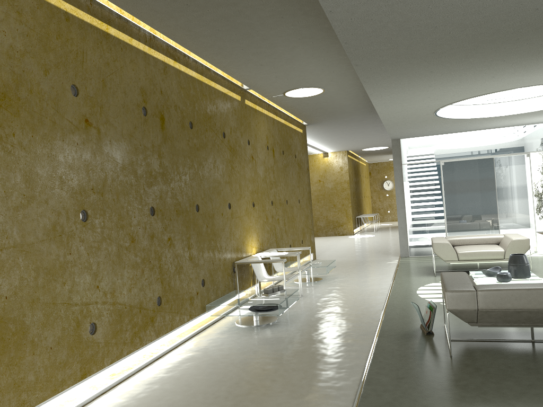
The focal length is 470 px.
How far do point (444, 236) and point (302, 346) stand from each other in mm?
6855

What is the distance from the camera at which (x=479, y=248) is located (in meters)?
7.88

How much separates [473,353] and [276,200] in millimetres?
5128

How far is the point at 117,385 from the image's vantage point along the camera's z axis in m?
3.98

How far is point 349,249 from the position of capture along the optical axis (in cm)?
1326

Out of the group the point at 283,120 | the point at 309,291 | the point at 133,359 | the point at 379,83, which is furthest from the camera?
the point at 283,120

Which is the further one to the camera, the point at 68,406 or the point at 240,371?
the point at 240,371

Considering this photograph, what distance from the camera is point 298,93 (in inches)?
329

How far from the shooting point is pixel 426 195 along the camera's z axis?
10.6 meters

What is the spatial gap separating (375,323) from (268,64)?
3.58 metres

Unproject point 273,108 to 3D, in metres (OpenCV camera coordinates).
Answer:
(0.05, -1.84, 9.07)

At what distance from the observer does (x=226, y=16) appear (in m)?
4.62

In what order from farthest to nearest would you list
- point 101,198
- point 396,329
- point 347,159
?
point 347,159 → point 396,329 → point 101,198

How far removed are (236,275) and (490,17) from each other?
173 inches

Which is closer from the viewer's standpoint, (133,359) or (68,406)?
(68,406)

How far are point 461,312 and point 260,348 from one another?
1925mm

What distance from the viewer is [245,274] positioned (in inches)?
275

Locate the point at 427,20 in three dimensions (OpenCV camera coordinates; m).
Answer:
(1.16, -1.36, 3.49)

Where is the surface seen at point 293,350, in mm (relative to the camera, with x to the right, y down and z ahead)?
(213, 1423, 4548)

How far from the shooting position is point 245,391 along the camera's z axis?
143 inches

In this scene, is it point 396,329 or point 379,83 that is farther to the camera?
point 379,83

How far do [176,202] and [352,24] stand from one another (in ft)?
8.88

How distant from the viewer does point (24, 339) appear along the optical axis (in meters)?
3.10
